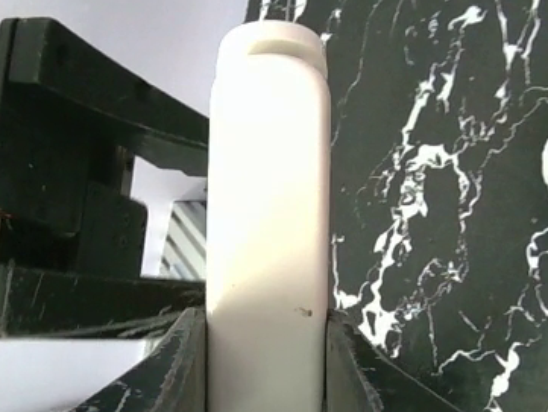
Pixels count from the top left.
(1) depth of the white stapler near 269,259
1. 13.3 cm
2. 23.1 cm
3. 39.9 cm
Solution: 1.
(2) camera to the spot at 401,11 distance pls
1. 25.7 cm
2. 54.0 cm
3. 37.2 cm
4. 17.7 cm
Solution: 3.
(3) Report the depth value at the spot at 509,306.
1. 43.8 cm
2. 31.1 cm
Solution: 2.
(4) How far is the spot at 434,201 from me, looking through this camera?
1. 35.2 cm
2. 24.4 cm
3. 16.9 cm
Solution: 1.
(5) Could you tell me how far apart the spot at 125,285 and the white stapler near 269,259 really are?
1. 2.5 cm
2. 4.6 cm
3. 8.2 cm
4. 14.7 cm
Solution: 3.
